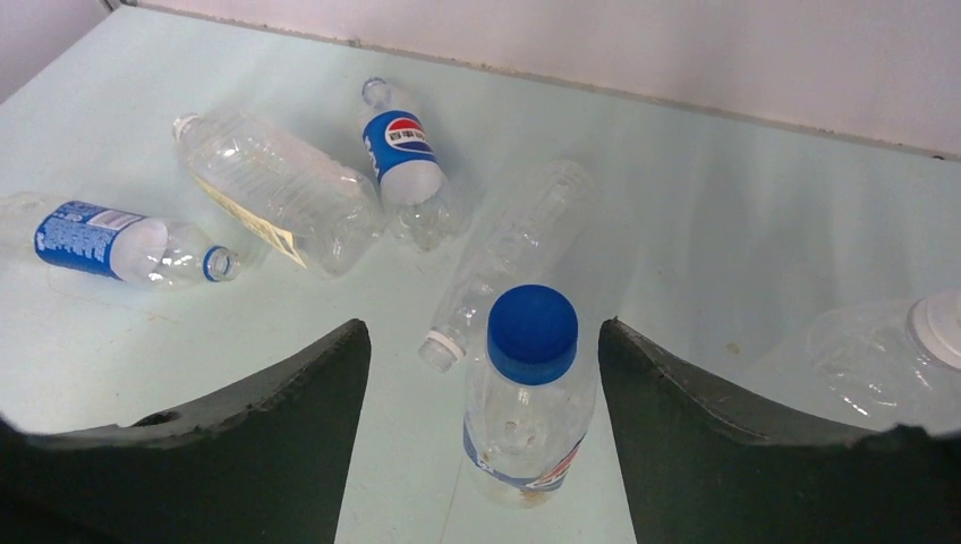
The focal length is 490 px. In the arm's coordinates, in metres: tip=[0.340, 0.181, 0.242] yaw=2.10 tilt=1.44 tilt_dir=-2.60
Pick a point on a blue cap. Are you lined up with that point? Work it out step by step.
Blue cap: at (532, 322)
Going straight down, the gripper lands at: (484, 345)
Gap right in the picture: about 0.015 m
Gap up in the picture: about 0.005 m
Picture right, in the arm's axes = (cos(yaw), sin(yaw)) = (cos(2.10), sin(2.10)) = (-0.505, 0.863)
Picture up, in the arm's axes = (-sin(yaw), cos(yaw)) = (-0.863, -0.505)
Move = gap right * picture right + gap up * picture up = 0.015 * (-0.505, 0.863) + 0.005 * (-0.863, -0.505) = (-0.012, 0.010) m
New position = tip + move = (0.340, 0.181) + (-0.012, 0.010) = (0.328, 0.191) m
Length of the move = sqrt((-0.012)^2 + 0.010^2) = 0.016 m
Lined up (within 0.02 m)? 0.016 < 0.02, so yes
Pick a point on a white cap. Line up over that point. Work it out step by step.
White cap: at (935, 314)
Going straight down, the gripper lands at: (484, 345)
Gap right in the picture: about 0.173 m
Gap up in the picture: about 0.021 m
Picture right, in the arm's axes = (cos(yaw), sin(yaw)) = (cos(2.10), sin(2.10)) = (-0.505, 0.863)
Picture up, in the arm's axes = (-sin(yaw), cos(yaw)) = (-0.863, -0.505)
Move = gap right * picture right + gap up * picture up = 0.173 * (-0.505, 0.863) + 0.021 * (-0.863, -0.505) = (-0.105, 0.139) m
New position = tip + move = (0.340, 0.181) + (-0.105, 0.139) = (0.235, 0.320) m
Length of the move = sqrt((-0.105)^2 + 0.139^2) = 0.174 m
Already lined up (within 0.02 m)? 0.174 >= 0.02, so no
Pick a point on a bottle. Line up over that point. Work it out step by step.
Bottle: at (151, 252)
Going straight down, the gripper lands at: (484, 345)
Gap right in the picture: about -0.290 m
Gap up in the picture: about 0.164 m
Picture right, in the arm's axes = (cos(yaw), sin(yaw)) = (cos(2.10), sin(2.10)) = (-0.505, 0.863)
Picture up, in the arm's axes = (-sin(yaw), cos(yaw)) = (-0.863, -0.505)
Move = gap right * picture right + gap up * picture up = -0.290 * (-0.505, 0.863) + 0.164 * (-0.863, -0.505) = (0.005, -0.333) m
New position = tip + move = (0.340, 0.181) + (0.005, -0.333) = (0.345, -0.152) m
Length of the move = sqrt(0.005^2 + (-0.333)^2) = 0.333 m
Already lined up (within 0.02 m)? 0.333 >= 0.02, so no
